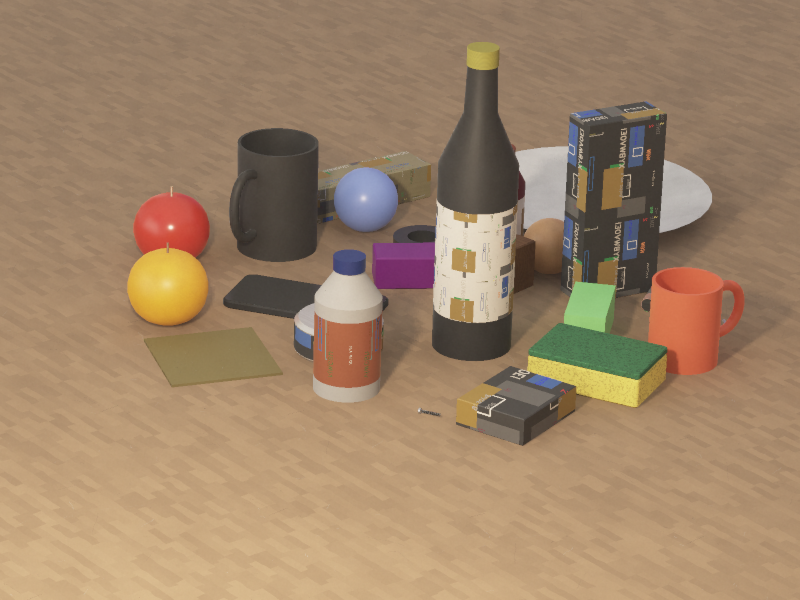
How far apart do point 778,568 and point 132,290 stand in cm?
73.0

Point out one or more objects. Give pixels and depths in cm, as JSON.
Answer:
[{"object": "tile", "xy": [212, 357], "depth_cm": 297.7}, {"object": "mug", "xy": [691, 317], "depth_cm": 295.4}]

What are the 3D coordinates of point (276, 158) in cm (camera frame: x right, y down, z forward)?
(-12.3, -14.1, 315.3)

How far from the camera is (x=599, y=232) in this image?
10.162 ft

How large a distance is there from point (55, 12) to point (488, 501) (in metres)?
1.378

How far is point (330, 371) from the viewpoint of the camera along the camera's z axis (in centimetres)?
289.3

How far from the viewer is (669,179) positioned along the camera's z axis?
3.399 meters

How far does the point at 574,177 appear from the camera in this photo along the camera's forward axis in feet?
10.130

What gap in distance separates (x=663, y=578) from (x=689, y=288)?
0.471 metres

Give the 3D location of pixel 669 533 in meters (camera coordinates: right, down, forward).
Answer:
(0.229, 0.198, 2.684)

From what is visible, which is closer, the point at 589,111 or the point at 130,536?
the point at 130,536

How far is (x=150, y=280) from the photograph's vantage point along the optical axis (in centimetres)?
300.8

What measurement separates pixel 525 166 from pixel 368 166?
0.187m

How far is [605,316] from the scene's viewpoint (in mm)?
3006

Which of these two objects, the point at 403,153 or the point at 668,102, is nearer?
the point at 403,153

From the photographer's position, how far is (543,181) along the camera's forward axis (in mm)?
3409

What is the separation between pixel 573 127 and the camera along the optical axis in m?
3.073

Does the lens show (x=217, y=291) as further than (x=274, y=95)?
No
